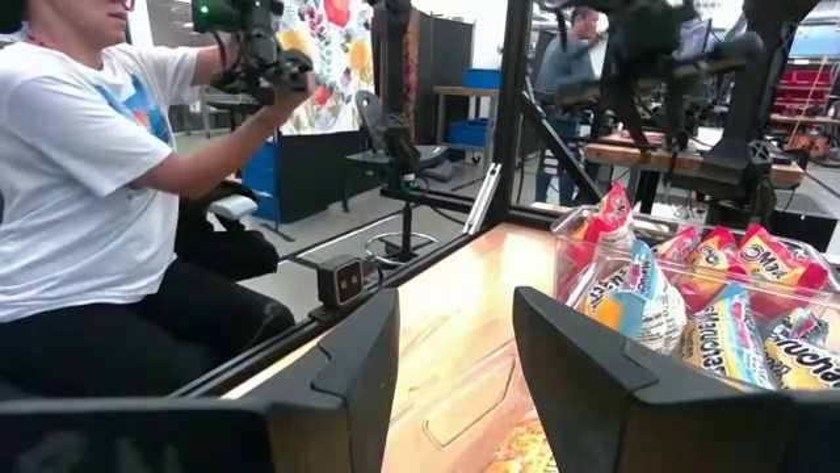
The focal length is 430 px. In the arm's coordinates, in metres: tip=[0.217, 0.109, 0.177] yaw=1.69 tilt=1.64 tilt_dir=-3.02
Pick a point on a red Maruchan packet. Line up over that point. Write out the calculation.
Red Maruchan packet: pixel (713, 255)
Spot straight below the gripper: below the image
Gap right in the image ≈ 0.290 m
Gap up in the image ≈ 0.299 m
Image right, in the arm's axes = (cos(yaw), sin(yaw)) = (cos(1.69), sin(1.69)) = (-0.119, 0.993)
Image up, in the arm's axes = (-sin(yaw), cos(yaw)) = (-0.993, -0.119)
Move = gap right · image right + gap up · image up = 0.290 · (-0.119, 0.993) + 0.299 · (-0.993, -0.119) = (-0.331, 0.252) m
New position = tip + move = (0.217, 0.109) + (-0.331, 0.252) = (-0.114, 0.361) m
Length of the move = √((-0.331)² + 0.252²) = 0.416 m
Lined up before the move (within 0.02 m)? 0.416 ≥ 0.02, so no
